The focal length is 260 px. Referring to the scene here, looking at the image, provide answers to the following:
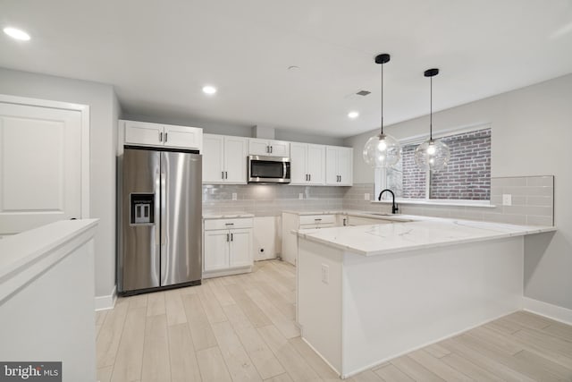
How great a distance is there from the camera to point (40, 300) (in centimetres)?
92

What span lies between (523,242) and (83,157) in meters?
4.68

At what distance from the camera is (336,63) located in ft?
7.54

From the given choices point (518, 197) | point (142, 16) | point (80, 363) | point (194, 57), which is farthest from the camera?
point (518, 197)

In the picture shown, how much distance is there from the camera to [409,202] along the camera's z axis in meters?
4.04

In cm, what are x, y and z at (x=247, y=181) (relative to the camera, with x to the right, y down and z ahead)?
(-65, -16, 430)

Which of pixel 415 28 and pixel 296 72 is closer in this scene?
pixel 415 28

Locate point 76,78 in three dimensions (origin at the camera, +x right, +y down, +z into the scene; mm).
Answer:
(-2107, -1132, 2604)

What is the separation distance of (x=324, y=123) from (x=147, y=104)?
8.68 ft

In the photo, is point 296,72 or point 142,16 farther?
point 296,72

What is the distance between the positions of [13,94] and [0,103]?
19 centimetres

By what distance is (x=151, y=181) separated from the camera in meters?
3.11

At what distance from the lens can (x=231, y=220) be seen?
383 cm

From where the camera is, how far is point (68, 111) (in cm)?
255

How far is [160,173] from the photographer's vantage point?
315cm

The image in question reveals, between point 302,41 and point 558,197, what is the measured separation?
2.85 meters

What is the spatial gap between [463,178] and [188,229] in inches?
146

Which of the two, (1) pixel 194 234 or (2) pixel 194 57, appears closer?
(2) pixel 194 57

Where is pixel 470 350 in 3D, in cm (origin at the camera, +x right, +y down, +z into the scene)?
(144, 124, 202)

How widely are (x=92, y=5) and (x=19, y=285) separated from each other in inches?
68.5

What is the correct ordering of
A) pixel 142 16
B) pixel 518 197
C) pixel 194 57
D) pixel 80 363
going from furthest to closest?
1. pixel 518 197
2. pixel 194 57
3. pixel 142 16
4. pixel 80 363

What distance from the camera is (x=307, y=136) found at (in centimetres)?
518

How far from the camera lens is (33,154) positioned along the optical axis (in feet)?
7.99
